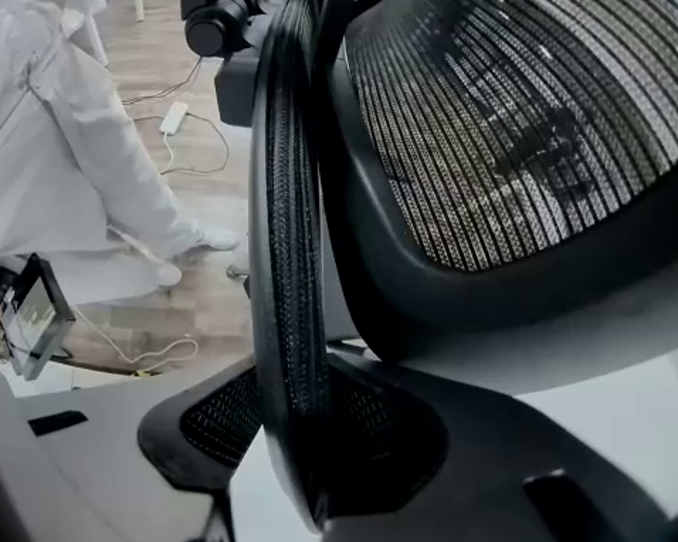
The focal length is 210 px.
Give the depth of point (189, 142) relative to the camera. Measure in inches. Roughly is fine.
33 in
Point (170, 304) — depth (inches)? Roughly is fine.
29 in
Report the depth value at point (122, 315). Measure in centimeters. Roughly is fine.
63 cm
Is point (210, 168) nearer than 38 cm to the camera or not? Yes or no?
No
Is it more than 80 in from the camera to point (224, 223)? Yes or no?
No
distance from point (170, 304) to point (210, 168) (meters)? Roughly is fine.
0.70 m
